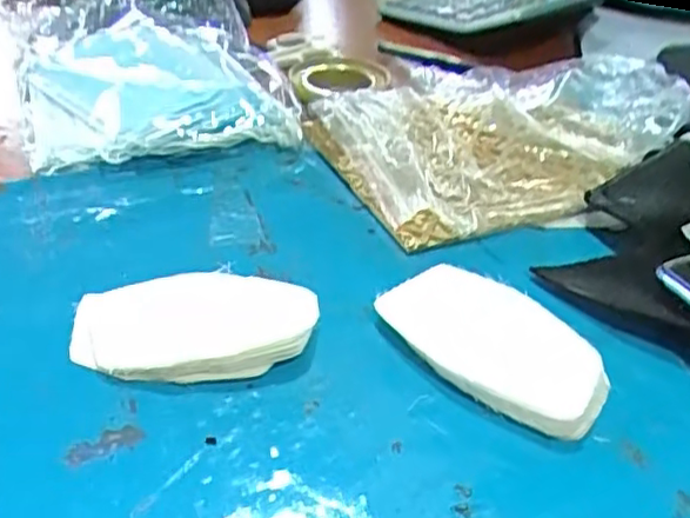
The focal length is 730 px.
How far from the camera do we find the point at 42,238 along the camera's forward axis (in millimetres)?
377

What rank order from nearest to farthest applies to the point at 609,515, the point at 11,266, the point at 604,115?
the point at 609,515 < the point at 11,266 < the point at 604,115

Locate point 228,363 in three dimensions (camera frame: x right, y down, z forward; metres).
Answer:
(-0.047, 0.042, 0.292)

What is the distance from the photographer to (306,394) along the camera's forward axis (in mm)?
289

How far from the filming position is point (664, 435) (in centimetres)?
28.7

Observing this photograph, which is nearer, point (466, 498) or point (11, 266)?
point (466, 498)

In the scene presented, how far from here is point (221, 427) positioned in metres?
0.28

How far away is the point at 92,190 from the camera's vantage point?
1.359 ft

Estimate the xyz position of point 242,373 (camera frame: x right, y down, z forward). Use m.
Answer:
(-0.042, 0.047, 0.296)

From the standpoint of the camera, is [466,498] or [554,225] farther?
[554,225]

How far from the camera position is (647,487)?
0.27m

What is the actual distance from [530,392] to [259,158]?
0.806 feet

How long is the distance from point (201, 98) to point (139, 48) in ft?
0.45

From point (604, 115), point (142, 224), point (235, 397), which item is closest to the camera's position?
point (235, 397)

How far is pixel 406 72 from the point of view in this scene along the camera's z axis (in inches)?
20.17

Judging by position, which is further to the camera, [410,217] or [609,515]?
[410,217]

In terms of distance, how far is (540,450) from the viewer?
27.6cm

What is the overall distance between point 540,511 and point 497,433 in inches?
1.43

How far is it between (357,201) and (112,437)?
0.20m

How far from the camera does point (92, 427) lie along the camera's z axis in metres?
0.27

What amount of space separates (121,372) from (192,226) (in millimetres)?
114

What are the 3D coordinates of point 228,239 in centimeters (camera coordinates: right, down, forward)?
(-6.1, -1.0, 38.4)

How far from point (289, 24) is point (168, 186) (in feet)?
1.35
